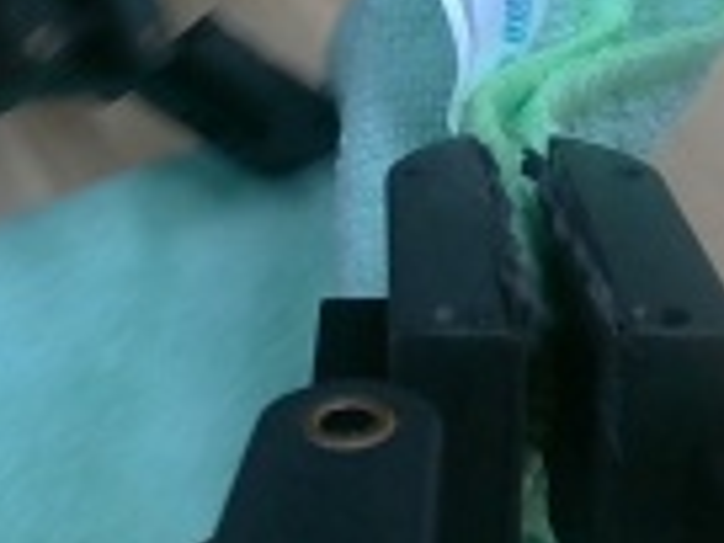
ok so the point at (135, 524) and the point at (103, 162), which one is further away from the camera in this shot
the point at (103, 162)

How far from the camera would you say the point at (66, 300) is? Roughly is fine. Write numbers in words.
two hundred twenty-seven millimetres

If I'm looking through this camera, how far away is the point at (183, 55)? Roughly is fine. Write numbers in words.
two hundred twelve millimetres

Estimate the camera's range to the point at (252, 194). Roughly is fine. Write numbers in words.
two hundred thirty-seven millimetres

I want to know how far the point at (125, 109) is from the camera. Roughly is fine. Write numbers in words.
two hundred fifty-one millimetres

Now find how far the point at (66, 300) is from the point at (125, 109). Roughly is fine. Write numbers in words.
forty-eight millimetres

